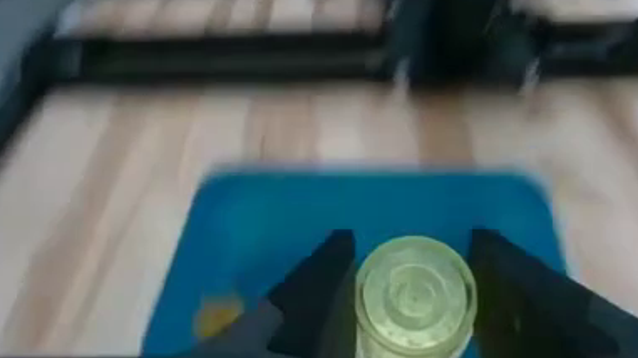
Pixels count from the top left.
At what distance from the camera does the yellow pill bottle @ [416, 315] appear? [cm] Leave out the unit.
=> 9.4
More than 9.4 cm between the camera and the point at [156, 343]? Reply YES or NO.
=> YES.
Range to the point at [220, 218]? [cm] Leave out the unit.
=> 30.9
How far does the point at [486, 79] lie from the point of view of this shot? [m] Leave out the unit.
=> 0.431
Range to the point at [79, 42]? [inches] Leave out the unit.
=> 20.1
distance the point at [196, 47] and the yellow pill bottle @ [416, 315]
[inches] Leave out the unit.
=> 17.4
